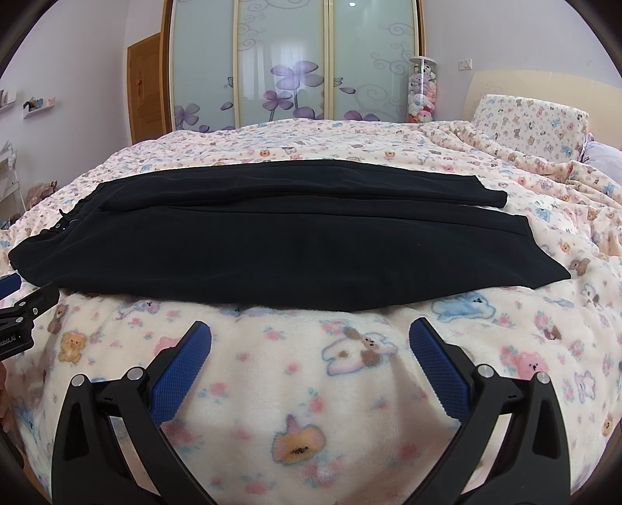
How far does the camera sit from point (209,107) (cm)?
Roughly 186.3 cm from the viewpoint.
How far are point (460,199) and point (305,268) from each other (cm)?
Approximately 27.7 cm.
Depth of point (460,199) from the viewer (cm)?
The depth is 31.5 cm.
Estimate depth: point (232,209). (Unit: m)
About 0.283 m.
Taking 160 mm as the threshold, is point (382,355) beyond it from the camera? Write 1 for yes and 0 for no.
0
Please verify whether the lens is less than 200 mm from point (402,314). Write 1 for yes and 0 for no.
1
